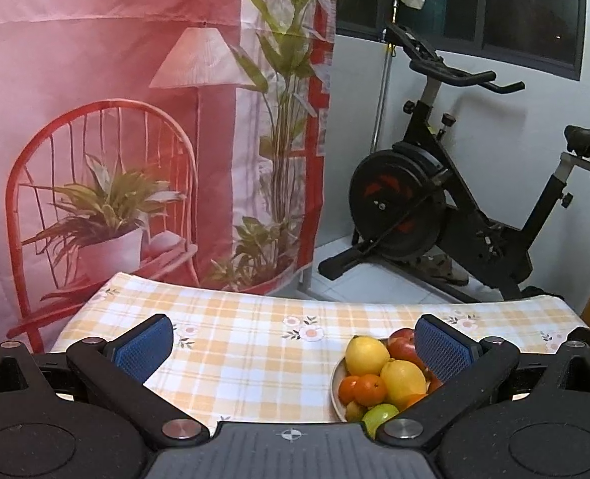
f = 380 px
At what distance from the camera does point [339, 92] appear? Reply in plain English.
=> Point [339, 92] has a depth from the camera of 149.7 cm.
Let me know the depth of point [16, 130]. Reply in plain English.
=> The estimated depth of point [16, 130] from the camera is 42.4 cm.
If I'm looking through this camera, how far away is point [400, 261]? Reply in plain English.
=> From the lens, point [400, 261] is about 163.6 cm away.
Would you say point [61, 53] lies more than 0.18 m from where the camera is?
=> Yes.
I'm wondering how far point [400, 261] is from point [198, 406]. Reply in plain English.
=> In the real scene, point [198, 406] and point [400, 261] are separated by 136.4 cm, point to point.
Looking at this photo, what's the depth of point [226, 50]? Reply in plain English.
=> From where the picture was taken, point [226, 50] is about 70.0 cm away.
